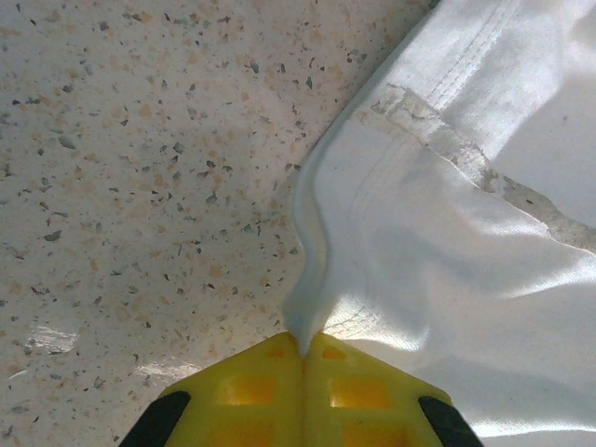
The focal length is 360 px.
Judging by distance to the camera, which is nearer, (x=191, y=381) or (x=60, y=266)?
(x=191, y=381)

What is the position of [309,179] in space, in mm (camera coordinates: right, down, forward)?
(4, -14, 113)

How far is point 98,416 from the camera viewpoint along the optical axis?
10.9 centimetres

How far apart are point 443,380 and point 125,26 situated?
0.157 metres

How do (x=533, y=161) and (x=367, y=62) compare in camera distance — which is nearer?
(x=367, y=62)

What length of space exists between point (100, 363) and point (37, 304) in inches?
0.97

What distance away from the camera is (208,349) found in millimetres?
114

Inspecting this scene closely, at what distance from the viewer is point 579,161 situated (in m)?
0.141

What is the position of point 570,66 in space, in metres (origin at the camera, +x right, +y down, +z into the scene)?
(0.100, -0.058, 0.132)

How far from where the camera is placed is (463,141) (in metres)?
0.124

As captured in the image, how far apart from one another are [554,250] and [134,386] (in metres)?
0.159

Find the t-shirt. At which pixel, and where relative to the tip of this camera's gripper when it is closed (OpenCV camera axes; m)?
(447, 270), offset (0.053, -0.017, 0.038)

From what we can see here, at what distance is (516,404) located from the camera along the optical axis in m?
0.147

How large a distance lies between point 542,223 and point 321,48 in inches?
4.17

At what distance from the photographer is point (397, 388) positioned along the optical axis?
6.5 cm

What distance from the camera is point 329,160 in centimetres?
11.4

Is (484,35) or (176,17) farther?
(484,35)

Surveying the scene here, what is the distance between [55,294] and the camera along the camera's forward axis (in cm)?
10.1
